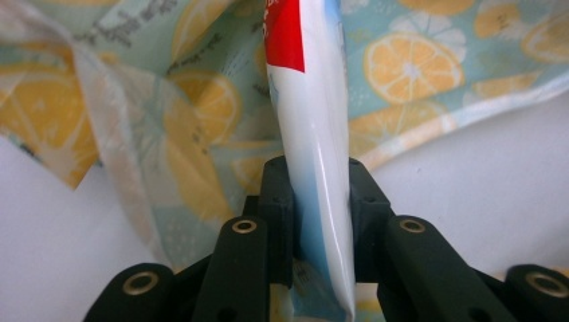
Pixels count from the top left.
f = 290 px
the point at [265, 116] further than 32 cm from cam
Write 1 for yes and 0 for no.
0

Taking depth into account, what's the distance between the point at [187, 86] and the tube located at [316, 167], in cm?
9.6 cm

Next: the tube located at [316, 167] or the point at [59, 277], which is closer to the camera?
The tube located at [316, 167]

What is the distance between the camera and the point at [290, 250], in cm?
7.8 cm

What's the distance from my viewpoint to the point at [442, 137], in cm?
13.4 cm

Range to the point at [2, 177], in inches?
5.6 in

